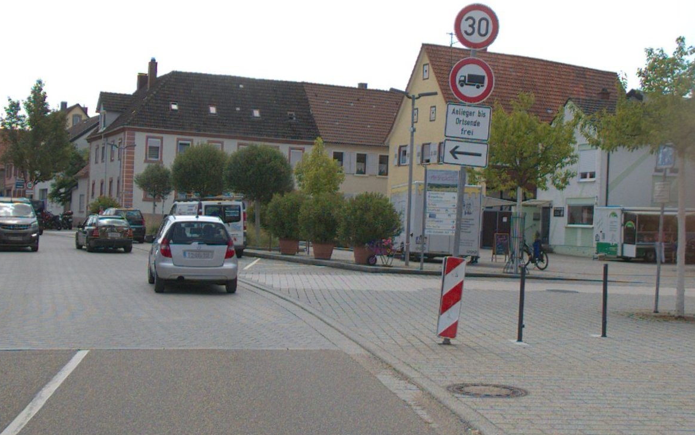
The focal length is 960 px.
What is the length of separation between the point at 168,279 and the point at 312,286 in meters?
3.84

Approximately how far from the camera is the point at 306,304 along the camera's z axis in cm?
1755

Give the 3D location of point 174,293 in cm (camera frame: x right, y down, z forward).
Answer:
(-363, 151, 2005)

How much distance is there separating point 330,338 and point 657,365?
4.24 metres

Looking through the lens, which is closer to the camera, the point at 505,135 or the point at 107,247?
the point at 505,135

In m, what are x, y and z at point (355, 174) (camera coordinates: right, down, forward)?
(0.65, -3.18, 74.74)

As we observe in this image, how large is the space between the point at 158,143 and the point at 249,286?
49.0 meters

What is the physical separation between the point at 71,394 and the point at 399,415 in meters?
2.83

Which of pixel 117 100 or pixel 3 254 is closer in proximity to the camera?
pixel 3 254

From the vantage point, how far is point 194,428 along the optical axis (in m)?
7.14

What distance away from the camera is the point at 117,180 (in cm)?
7076

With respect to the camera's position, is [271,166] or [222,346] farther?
[271,166]

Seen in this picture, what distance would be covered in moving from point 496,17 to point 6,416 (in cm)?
818

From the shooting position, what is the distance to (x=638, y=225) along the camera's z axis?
4880cm

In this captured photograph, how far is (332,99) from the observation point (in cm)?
7731

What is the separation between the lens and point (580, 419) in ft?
25.1

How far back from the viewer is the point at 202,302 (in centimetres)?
1814

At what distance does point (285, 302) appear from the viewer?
18474mm

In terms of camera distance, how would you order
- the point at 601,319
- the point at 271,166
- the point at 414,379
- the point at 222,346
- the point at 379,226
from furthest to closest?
the point at 271,166
the point at 379,226
the point at 601,319
the point at 222,346
the point at 414,379

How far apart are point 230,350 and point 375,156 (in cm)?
6461

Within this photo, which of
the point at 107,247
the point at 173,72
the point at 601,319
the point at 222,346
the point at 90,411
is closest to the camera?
the point at 90,411

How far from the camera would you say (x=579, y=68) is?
7067 centimetres

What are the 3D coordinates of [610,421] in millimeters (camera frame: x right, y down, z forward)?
(2070, 1531, 7650)
